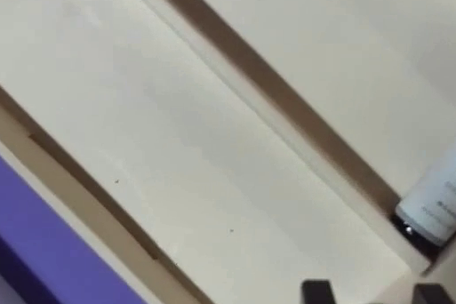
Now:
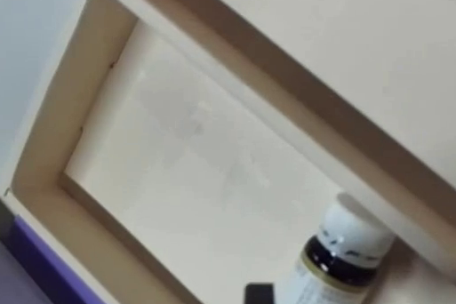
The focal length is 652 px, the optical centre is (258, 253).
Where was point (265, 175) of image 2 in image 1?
[95, 13]
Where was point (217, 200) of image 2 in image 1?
[53, 33]
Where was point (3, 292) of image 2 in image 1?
out of view
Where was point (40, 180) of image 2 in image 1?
out of view
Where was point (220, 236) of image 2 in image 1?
[54, 64]
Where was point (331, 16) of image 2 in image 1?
out of view
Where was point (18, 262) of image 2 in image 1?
out of view
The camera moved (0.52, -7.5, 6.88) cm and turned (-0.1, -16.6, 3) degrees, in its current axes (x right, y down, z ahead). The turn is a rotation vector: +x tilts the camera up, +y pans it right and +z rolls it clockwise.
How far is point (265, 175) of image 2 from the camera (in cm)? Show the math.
In image 1: (95, 13)
Lens distortion: small
Corrected for the turn = (95, 13) rotated by (0.1, 16.6, -3) degrees = (275, 23)
Disparity in y = 23 - 175 = -152 px
Pixels from centre = 23 - 253 = -230 px
Depth = (focal length * move down - pixels from centre * move ahead) / disparity = (652 * (-7.5) - (-230) * 6.88) / (-152) = (-4890 - (-1582.4)) / (-152) = -3307.6 / (-152) = 21.8 cm
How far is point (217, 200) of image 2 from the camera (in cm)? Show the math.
In image 1: (53, 33)
Lens distortion: small
Corrected for the turn = (53, 33) rotated by (0.1, 16.6, -3) degrees = (238, 48)
Disparity in y = 48 - 200 = -152 px
Pixels from centre = 48 - 253 = -205 px
Depth = (focal length * move down - pixels from centre * move ahead) / disparity = (652 * (-7.5) - (-205) * 6.88) / (-152) = (-4890 - (-1410.4)) / (-152) = -3479.6 / (-152) = 22.9 cm
